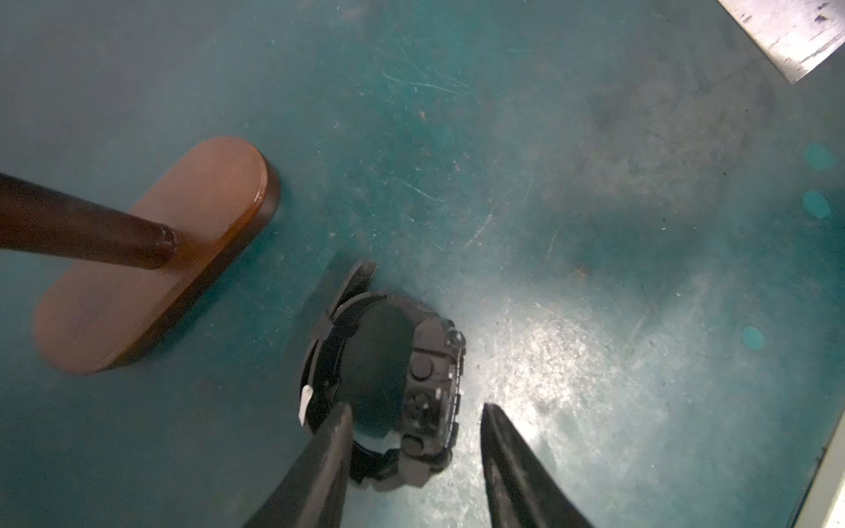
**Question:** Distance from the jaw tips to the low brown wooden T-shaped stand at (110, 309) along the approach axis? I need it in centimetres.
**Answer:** Around 6.7 centimeters.

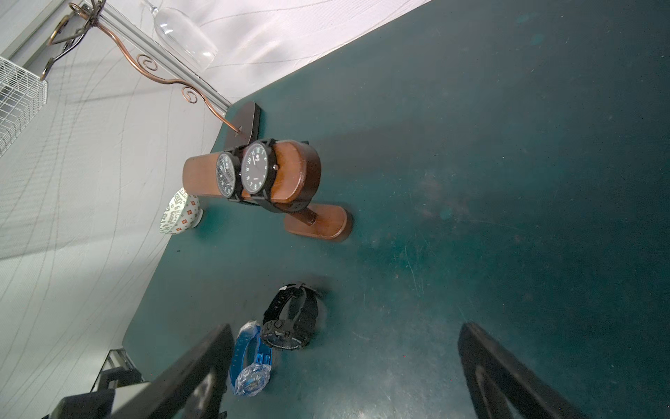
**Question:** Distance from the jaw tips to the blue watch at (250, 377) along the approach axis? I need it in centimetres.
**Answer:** Around 10.2 centimeters.

